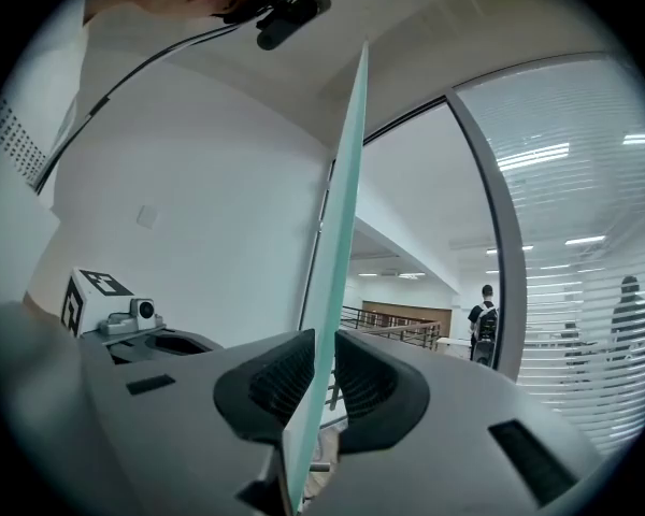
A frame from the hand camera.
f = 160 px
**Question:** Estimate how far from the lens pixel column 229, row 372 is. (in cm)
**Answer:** About 5 cm from the camera.

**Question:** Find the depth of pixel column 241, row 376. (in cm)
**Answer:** 5 cm.

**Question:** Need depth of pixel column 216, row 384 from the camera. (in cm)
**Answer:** Looks like 4 cm.

